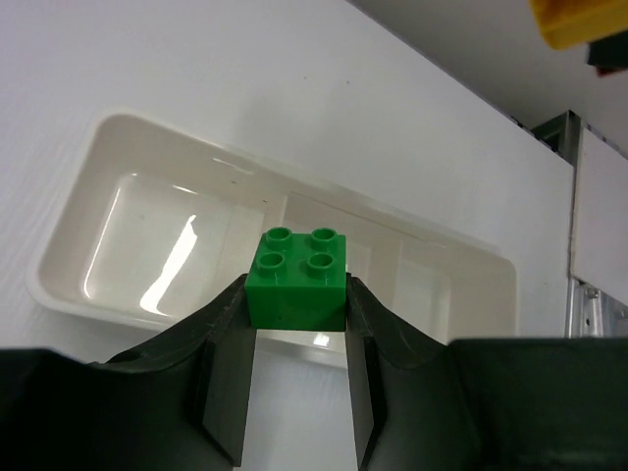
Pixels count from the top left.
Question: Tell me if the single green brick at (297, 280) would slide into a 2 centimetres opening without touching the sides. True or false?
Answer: false

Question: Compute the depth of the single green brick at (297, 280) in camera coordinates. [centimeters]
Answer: 12.2 centimetres

